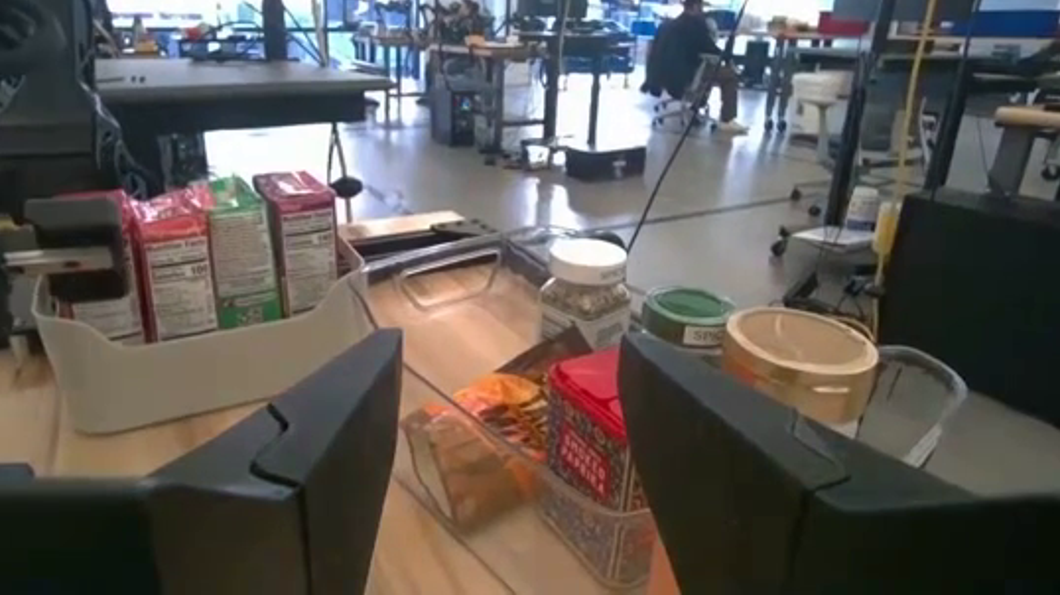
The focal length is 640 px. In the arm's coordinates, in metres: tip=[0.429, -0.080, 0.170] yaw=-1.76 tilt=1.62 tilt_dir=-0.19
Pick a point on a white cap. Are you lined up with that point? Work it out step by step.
White cap: pixel (590, 261)
Spot straight below the gripper: below the image
Error right in the image: about 0.062 m
Error up in the image: about 0.245 m
Image right, in the arm's axes = (cos(yaw), sin(yaw)) = (cos(-1.76), sin(-1.76)) = (-0.188, -0.982)
Image up, in the arm's axes = (-sin(yaw), cos(yaw)) = (0.982, -0.188)
Move = error right * image right + error up * image up = 0.062 * (-0.188, -0.982) + 0.245 * (0.982, -0.188) = (0.229, -0.107) m
Target = tip + move = (0.429, -0.080) + (0.229, -0.107) = (0.658, -0.187) m
Distance to move = sqrt(0.229^2 + (-0.107)^2) = 0.253 m
Lined up (within 0.02 m)? 0.253 >= 0.02, so no
